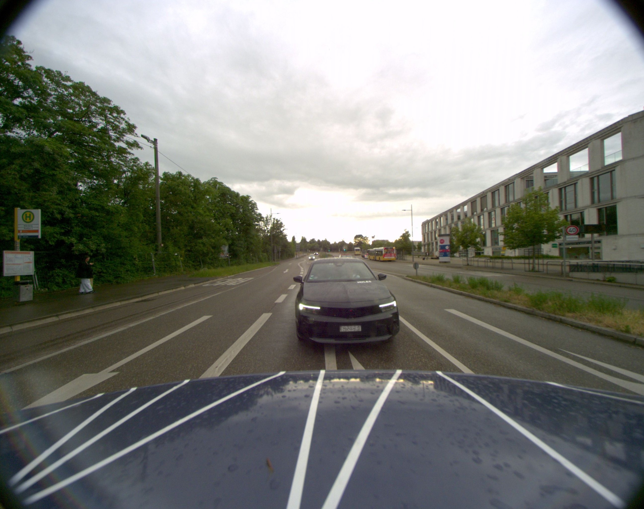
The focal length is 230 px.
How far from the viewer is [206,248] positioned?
23.7 m

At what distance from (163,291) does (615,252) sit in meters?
42.6

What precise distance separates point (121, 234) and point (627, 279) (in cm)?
2736

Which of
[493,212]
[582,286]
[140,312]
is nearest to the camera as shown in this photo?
[140,312]

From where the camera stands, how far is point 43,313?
7200 millimetres

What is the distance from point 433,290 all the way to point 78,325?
12300 millimetres

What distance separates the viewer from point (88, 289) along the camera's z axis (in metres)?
10.1

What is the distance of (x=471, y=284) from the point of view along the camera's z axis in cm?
872

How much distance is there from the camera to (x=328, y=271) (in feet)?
16.5

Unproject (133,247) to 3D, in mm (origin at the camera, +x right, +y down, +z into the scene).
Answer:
(-12271, -619, 14594)

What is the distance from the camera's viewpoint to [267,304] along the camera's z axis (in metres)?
7.90

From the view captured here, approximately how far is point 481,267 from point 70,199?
31.3m

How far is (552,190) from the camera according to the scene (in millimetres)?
32895

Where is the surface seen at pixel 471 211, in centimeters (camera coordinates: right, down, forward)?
(3666, -1121, 5585)

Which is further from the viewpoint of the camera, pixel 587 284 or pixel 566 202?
pixel 566 202

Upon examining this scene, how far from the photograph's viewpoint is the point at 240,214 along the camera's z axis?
35.8 metres

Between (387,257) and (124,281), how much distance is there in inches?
1609

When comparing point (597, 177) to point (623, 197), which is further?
point (597, 177)

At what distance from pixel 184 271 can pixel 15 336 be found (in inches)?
677

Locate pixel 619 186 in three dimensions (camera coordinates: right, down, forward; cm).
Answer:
(3209, -758, 2450)

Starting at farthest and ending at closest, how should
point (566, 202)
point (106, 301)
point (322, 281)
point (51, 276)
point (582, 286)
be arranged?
point (566, 202) > point (582, 286) > point (51, 276) > point (106, 301) > point (322, 281)

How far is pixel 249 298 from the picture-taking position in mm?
9408

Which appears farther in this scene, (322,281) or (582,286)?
(582,286)
